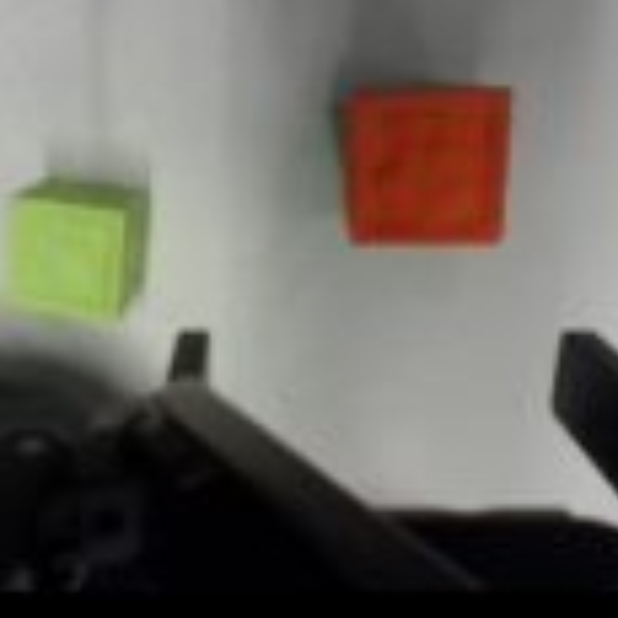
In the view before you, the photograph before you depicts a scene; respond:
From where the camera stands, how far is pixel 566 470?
39.0 cm

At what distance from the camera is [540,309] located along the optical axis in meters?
0.359

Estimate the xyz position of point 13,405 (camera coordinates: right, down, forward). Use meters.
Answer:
(-0.173, 0.057, 0.372)

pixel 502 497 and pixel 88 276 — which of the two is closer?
pixel 88 276

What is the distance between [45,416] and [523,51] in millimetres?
325

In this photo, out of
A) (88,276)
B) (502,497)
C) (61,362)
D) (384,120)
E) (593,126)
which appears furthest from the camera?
(502,497)

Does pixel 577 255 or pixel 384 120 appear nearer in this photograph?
pixel 384 120

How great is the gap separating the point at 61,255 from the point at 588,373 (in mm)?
236

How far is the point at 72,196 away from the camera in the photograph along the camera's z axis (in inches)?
11.95

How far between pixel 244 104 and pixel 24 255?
0.130m

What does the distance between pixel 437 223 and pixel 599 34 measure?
0.456 ft

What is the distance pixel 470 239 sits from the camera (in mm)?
267

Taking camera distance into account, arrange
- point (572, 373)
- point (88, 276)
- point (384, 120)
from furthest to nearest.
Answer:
point (88, 276)
point (384, 120)
point (572, 373)

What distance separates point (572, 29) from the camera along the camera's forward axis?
313 mm

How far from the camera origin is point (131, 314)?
356mm

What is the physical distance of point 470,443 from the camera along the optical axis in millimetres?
384

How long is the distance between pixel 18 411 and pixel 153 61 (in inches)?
8.46

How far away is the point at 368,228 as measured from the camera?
0.874 feet

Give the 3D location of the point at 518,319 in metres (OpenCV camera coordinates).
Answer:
(0.111, 0.005, 0.360)

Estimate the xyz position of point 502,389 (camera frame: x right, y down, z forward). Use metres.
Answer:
(0.106, 0.044, 0.374)

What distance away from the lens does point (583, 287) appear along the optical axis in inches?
13.99

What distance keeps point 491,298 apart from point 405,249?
2.11 inches
